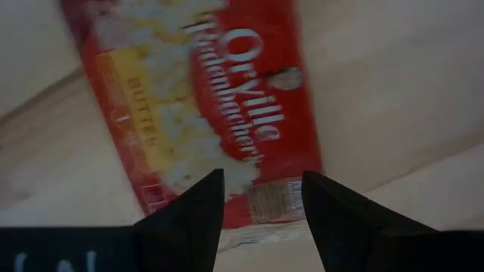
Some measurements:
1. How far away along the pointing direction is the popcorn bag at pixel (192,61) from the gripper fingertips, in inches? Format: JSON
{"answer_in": 0.9}
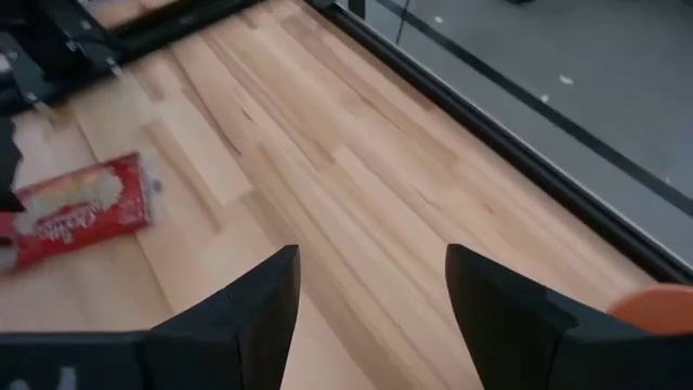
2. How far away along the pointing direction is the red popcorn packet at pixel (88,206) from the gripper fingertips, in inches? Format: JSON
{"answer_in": 10.6}
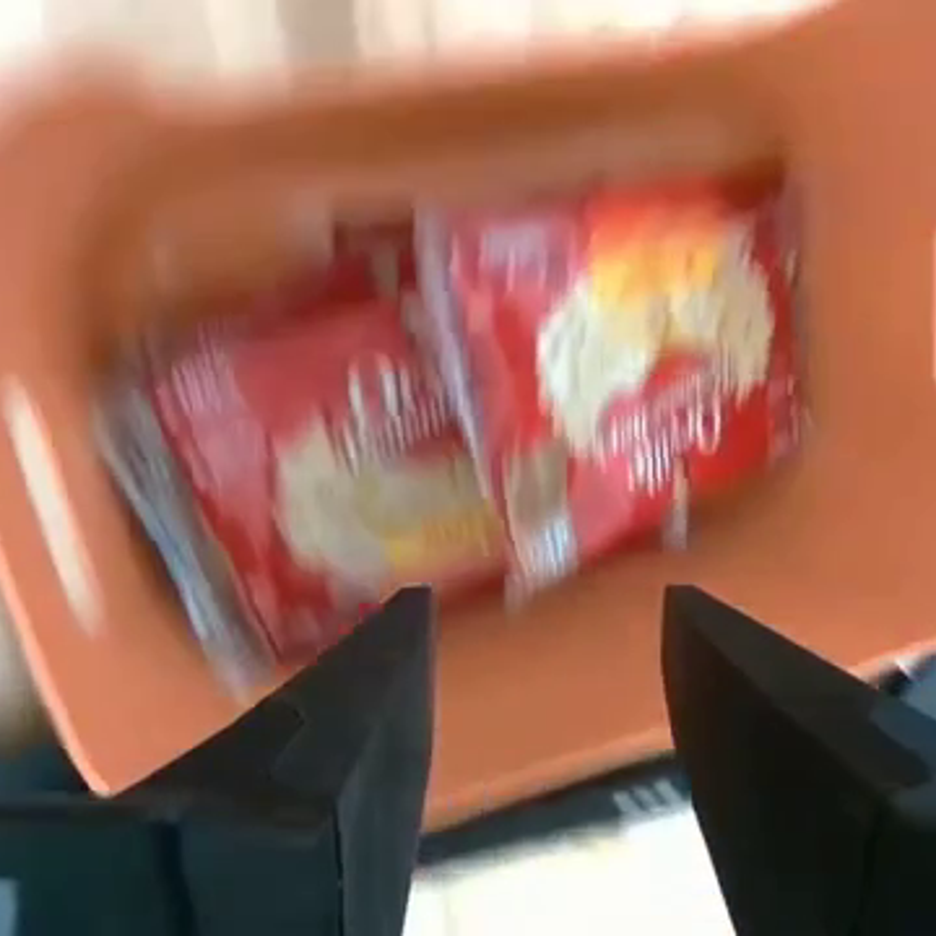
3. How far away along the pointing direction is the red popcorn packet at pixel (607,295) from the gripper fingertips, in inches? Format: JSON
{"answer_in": 6.8}
